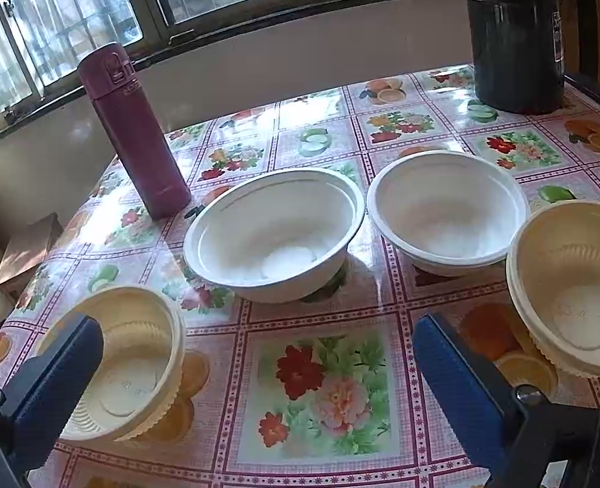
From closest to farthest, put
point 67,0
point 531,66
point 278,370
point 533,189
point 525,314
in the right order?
point 525,314 → point 278,370 → point 533,189 → point 531,66 → point 67,0

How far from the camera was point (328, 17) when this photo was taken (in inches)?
41.10

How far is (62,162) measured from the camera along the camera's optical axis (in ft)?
4.444

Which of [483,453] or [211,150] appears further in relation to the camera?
[211,150]

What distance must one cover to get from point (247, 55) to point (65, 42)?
0.850m

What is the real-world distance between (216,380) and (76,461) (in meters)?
0.135

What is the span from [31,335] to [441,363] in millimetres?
408

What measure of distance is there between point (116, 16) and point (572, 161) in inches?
60.74

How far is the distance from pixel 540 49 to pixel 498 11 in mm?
76

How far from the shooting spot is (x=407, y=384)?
0.723 ft

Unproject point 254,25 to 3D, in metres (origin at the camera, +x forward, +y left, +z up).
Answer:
(1.064, 0.135, 0.721)

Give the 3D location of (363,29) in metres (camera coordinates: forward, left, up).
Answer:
(1.070, -0.229, 0.705)

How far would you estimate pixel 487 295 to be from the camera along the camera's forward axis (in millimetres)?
252

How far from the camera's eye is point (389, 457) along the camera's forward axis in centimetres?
18.7

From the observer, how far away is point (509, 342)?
21.8 centimetres

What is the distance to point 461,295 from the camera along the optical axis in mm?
259

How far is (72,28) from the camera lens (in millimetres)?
1130

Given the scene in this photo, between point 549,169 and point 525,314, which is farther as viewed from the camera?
point 549,169

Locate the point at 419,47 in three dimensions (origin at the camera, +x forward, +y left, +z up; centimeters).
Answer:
(110.8, -43.8, 66.6)

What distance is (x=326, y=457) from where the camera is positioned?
196mm

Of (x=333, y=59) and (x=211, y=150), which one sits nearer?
(x=211, y=150)

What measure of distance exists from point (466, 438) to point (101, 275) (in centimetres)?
41.2

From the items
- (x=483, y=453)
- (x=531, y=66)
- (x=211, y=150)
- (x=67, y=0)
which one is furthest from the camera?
(x=67, y=0)
